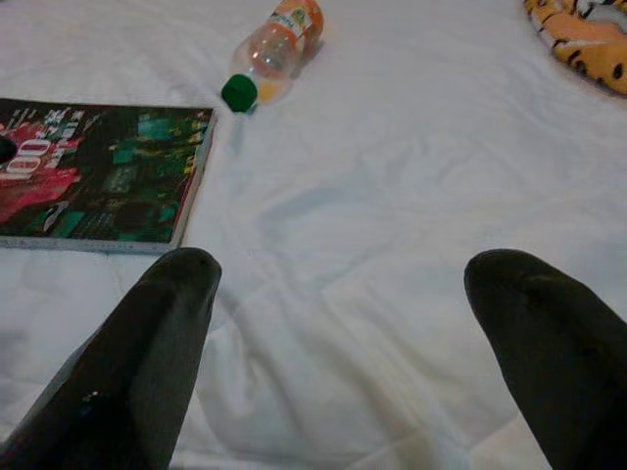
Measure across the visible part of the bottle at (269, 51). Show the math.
Real size ≈ 6.0 cm
Edge pixels: (252, 34), (292, 73)
Apparent size = sqrt((292 - 252)^2 + (73 - 34)^2) = 56 px
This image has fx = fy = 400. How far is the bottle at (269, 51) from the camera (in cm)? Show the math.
Distance = focal length * real size / apparent size = 400 * 6.0 / 56 = 42.9 cm
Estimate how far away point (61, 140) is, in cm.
32.5
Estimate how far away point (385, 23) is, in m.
0.510
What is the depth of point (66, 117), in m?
0.346
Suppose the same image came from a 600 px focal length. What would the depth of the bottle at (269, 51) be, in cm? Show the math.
Distance = focal length * real size / apparent size = 600 * 6.0 / 56 = 64.3 cm
